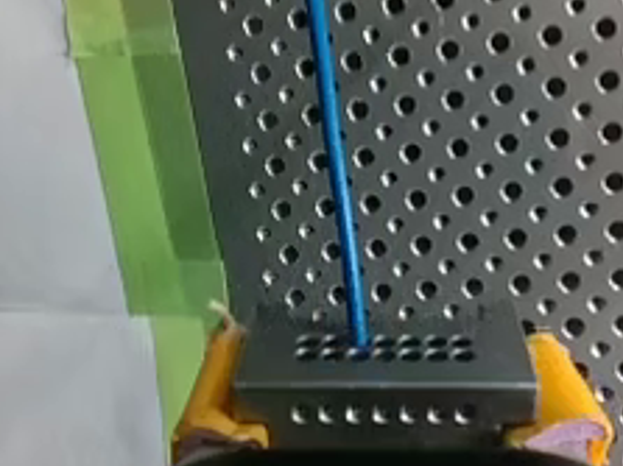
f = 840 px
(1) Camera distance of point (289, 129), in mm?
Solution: approx. 361 millimeters
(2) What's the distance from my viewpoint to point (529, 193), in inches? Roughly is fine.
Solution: approx. 13 inches
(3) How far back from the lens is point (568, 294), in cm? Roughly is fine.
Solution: approx. 34 centimeters
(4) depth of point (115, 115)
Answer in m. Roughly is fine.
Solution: approx. 0.38 meters
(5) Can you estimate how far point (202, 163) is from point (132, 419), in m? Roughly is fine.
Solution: approx. 0.14 meters
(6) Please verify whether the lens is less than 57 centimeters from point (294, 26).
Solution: yes
